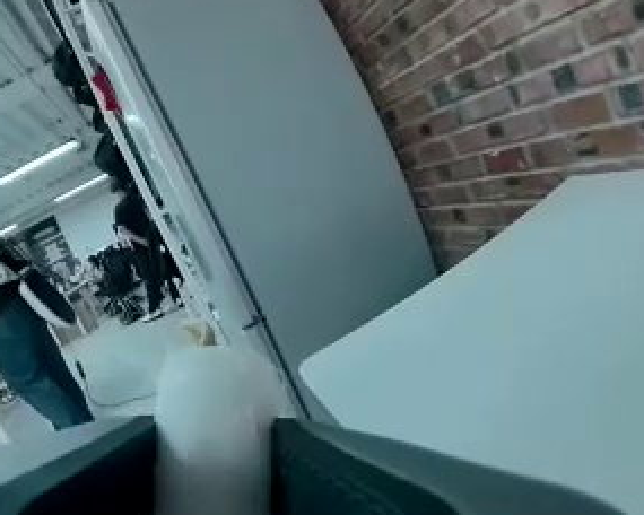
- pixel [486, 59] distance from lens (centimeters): 62
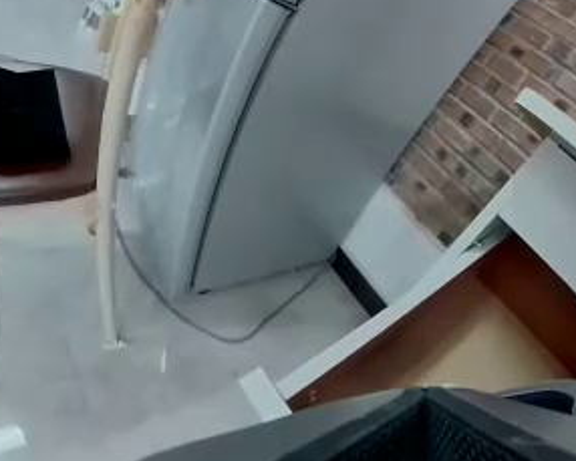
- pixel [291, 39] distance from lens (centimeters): 43
